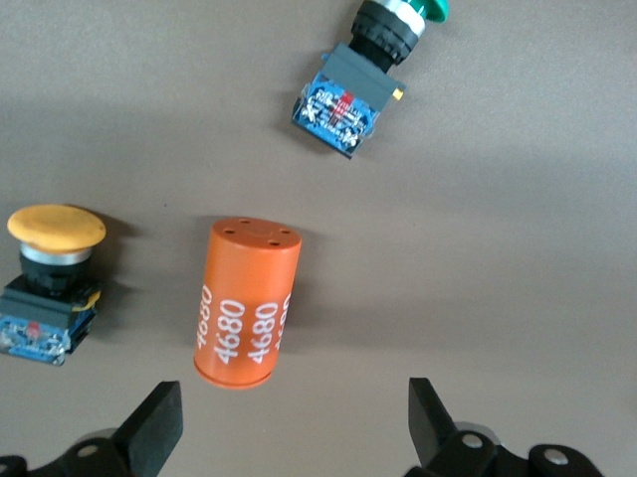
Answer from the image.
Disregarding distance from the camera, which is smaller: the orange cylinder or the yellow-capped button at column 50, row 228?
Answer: the yellow-capped button
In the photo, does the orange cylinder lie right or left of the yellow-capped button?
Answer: right
